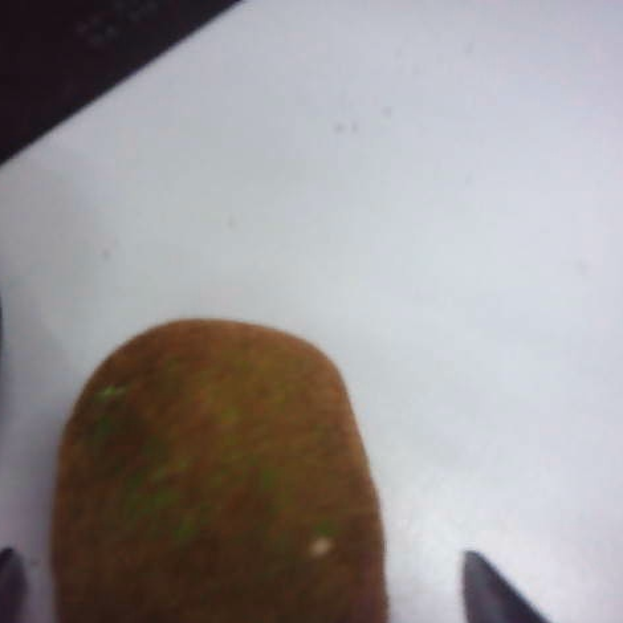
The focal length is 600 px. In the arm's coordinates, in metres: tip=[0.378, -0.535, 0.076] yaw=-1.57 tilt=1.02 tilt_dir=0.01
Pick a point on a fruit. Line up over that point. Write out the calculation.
Fruit: pixel (219, 479)
Where the gripper would land: (237, 560)
Offset right in the picture ≈ -0.002 m
Offset up in the picture ≈ 0.010 m
Picture right, in the arm's axes = (cos(yaw), sin(yaw)) = (cos(-1.57), sin(-1.57)) = (0.001, -1.000)
Picture up, in the arm's axes = (-sin(yaw), cos(yaw)) = (1.000, 0.001)
Move = offset right × picture right + offset up × picture up = -0.002 × (0.001, -1.000) + 0.010 × (1.000, 0.001) = (0.010, 0.002) m
New position = tip + move = (0.378, -0.535) + (0.010, 0.002) = (0.388, -0.533) m
Distance to move = √(0.010² + 0.002²) = 0.010 m
Already lined up (within 0.02 m)? 0.010 < 0.02, so yes
